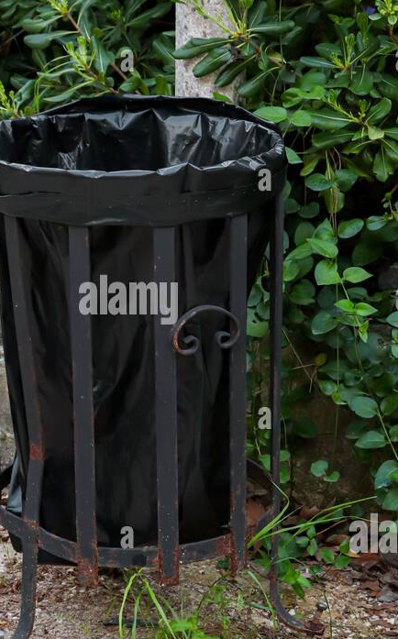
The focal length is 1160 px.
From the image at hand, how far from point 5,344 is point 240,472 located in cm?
58

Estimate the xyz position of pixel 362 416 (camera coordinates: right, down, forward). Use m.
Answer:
(0.39, 0.23, 2.81)

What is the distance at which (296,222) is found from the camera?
2.93 m

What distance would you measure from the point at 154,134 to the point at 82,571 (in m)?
1.04

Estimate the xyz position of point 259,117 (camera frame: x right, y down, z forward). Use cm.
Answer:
(14, -45, 263)

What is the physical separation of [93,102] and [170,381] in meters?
0.82

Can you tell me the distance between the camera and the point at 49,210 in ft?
7.23

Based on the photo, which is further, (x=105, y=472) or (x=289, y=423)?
(x=289, y=423)

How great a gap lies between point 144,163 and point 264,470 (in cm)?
78

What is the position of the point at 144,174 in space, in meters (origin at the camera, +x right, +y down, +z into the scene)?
(-0.10, -0.27, 2.14)

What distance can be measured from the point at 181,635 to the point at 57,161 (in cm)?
113

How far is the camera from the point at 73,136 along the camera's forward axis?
2752 mm

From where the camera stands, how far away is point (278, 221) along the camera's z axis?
2.49m

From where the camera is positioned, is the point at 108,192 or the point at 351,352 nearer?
the point at 108,192

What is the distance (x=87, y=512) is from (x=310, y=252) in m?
0.86

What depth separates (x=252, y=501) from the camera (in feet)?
10.3

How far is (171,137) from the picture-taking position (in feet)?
8.99

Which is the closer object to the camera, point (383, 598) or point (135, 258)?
point (135, 258)

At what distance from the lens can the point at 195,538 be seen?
2448mm

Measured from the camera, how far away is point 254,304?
9.49 ft

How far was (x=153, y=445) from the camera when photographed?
2.37 metres
